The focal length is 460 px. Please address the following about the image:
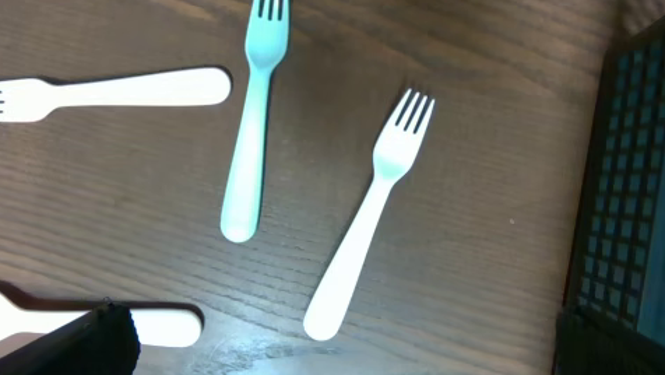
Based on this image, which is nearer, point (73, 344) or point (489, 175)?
point (73, 344)

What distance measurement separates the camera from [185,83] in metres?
0.276

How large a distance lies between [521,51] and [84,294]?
12.28 inches

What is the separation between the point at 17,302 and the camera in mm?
280

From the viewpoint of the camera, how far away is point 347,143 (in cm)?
28.3

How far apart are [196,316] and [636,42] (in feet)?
0.997

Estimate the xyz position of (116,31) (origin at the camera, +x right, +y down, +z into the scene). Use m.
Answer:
(-0.134, -0.097, 0.279)

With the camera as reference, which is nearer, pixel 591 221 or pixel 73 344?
pixel 73 344

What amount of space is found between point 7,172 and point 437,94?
10.63 inches

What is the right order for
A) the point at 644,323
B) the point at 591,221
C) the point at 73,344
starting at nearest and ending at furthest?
the point at 73,344, the point at 644,323, the point at 591,221

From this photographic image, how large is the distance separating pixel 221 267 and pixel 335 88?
0.430ft

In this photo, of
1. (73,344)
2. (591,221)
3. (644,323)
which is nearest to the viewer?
(73,344)

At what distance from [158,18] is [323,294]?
19.9 cm

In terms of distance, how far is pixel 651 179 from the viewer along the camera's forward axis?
0.215 meters

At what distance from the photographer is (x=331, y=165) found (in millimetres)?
283

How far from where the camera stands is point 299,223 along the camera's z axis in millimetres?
283

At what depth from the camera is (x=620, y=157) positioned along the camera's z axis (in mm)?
246

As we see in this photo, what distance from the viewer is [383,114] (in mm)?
283

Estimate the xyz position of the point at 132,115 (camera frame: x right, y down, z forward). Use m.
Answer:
(-0.123, -0.045, 0.280)

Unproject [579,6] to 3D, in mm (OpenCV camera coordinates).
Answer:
(160, -117, 284)

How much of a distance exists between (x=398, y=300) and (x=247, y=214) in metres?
0.107

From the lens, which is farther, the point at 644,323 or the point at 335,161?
the point at 335,161

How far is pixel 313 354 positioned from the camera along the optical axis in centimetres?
28.4
